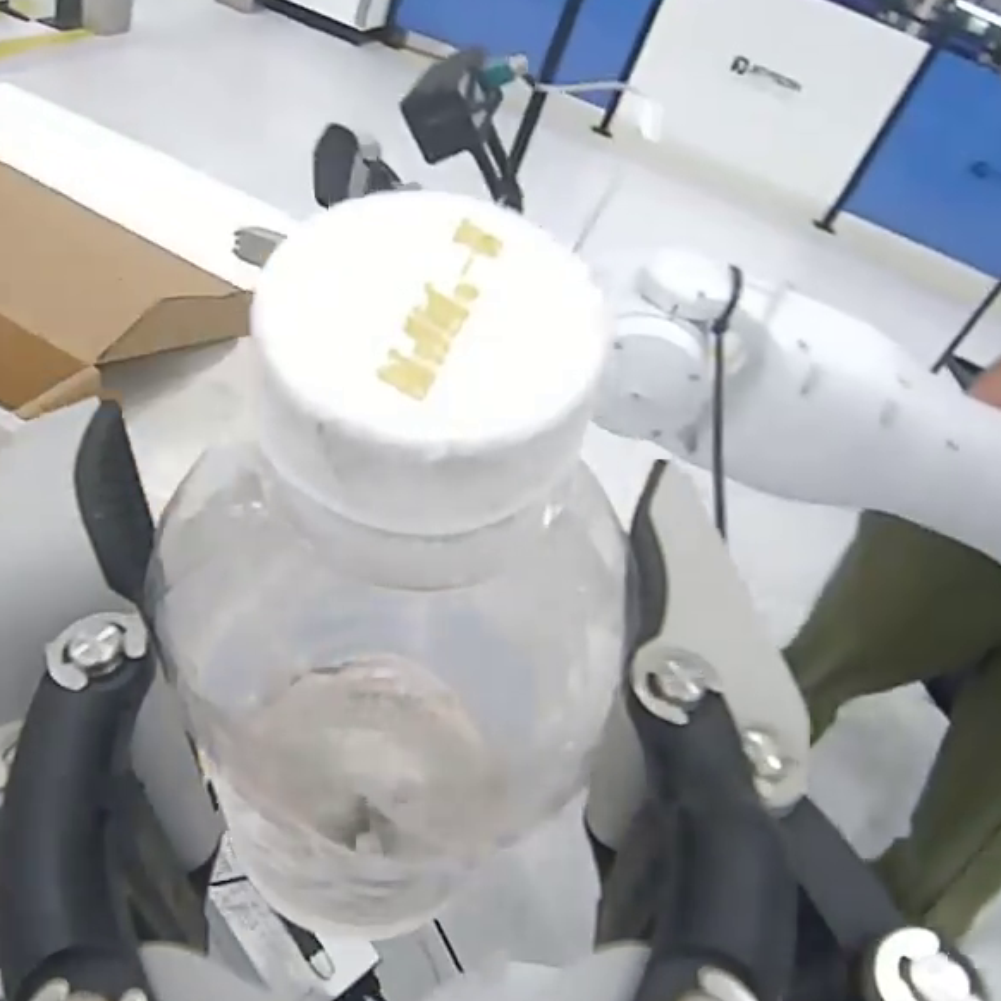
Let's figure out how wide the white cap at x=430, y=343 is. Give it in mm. The estimated width of the white cap at x=430, y=343 is 33 millimetres.
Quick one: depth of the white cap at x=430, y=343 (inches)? The white cap at x=430, y=343 has a depth from the camera of 3.1 inches.
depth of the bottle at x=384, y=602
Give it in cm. The bottle at x=384, y=602 is at a depth of 9.1 centimetres.
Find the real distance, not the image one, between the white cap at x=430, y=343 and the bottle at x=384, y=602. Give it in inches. The white cap at x=430, y=343 and the bottle at x=384, y=602 are 1.2 inches apart.
